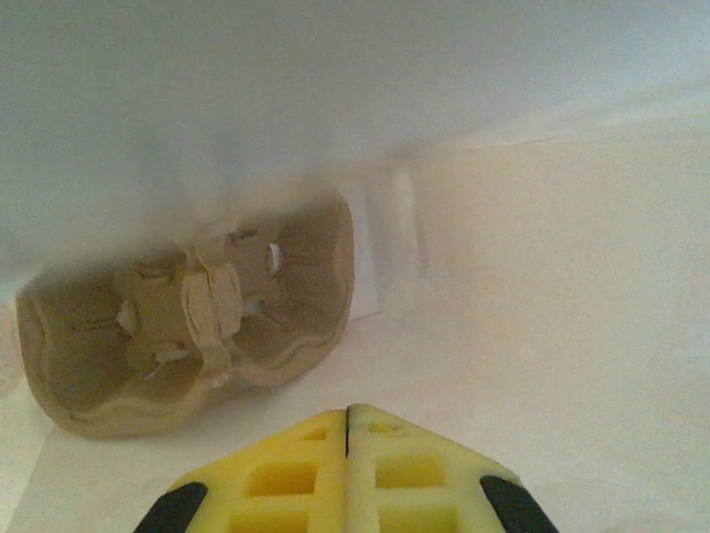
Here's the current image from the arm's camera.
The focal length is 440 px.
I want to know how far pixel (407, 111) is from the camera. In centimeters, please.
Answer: 29.6 centimeters.
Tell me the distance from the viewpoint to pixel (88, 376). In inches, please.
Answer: About 9.1 inches.
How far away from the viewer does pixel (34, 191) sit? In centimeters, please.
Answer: The camera is 22.6 centimeters from pixel (34, 191).
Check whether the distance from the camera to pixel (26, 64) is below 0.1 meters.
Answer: No.
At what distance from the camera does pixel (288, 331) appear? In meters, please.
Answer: About 0.260 meters.
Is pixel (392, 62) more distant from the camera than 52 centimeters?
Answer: No.
